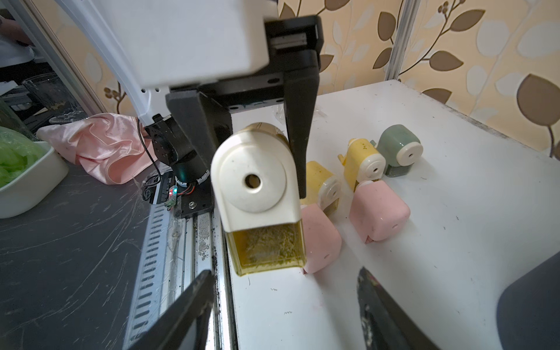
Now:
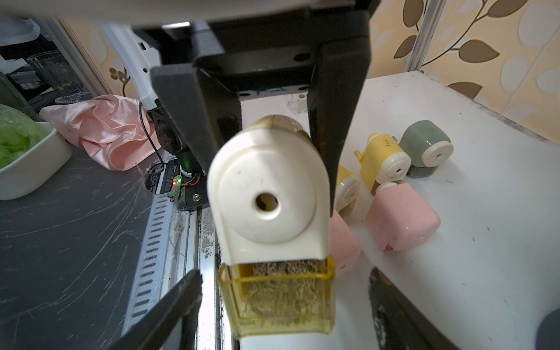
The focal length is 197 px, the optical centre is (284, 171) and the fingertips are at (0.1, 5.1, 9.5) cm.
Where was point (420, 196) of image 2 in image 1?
[392, 191]
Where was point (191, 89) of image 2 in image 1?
[195, 107]
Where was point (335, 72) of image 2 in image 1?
[295, 91]
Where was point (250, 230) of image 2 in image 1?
[242, 202]
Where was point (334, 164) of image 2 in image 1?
[301, 155]
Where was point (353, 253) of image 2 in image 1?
[334, 242]
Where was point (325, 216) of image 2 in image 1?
[294, 190]
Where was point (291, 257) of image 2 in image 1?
[274, 223]
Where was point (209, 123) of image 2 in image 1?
[209, 131]
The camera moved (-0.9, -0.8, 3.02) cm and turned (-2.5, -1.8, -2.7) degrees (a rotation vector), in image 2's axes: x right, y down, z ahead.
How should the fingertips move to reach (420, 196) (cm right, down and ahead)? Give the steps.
In image 1: (392, 191)
Lens distortion: small
Without the rotation = (392, 191) rotated by (2.5, 1.8, 2.7) degrees = (399, 188)
Parallax in x = 399 - 420 = -21 px
Pixels from centre = 399 - 284 = 115 px
Depth = (focal length * move right - pixels from centre * move ahead) / parallax = (197 * (-0.9) - 115 * 3.02) / (-21) = (-177.3 - 347.3) / (-21) = -524.6 / (-21) = 25.0 cm
Right of the camera ≈ 17.2 cm
Down from the camera ≈ 3.0 cm
From the fingertips = (right, down, depth) - fingertips = (17.2, 3.0, 25.0) - (0.1, 5.1, 9.5) = (17.1, -2.1, 15.5) cm
Between the fingers? no
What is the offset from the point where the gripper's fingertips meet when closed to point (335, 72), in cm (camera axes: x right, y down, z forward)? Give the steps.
In image 1: (295, 91)
Lens distortion: small
Without the rotation = (295, 91) rotated by (2.5, 1.8, 2.7) degrees = (306, 81)
Parallax in x = 306 - 335 = -29 px
Pixels from centre = 306 - 284 = 22 px
Depth = (focal length * move right - pixels from centre * move ahead) / parallax = (197 * (-0.9) - 22 * 3.02) / (-29) = (-177.3 - 66.44) / (-29) = -243.74 / (-29) = 8.4 cm
Right of the camera ≈ 2.1 cm
Down from the camera ≈ -3.9 cm
From the fingertips = (right, down, depth) - fingertips = (2.1, -3.9, 8.4) - (0.1, 5.1, 9.5) = (2.0, -9.0, -1.1) cm
Between the fingers? no
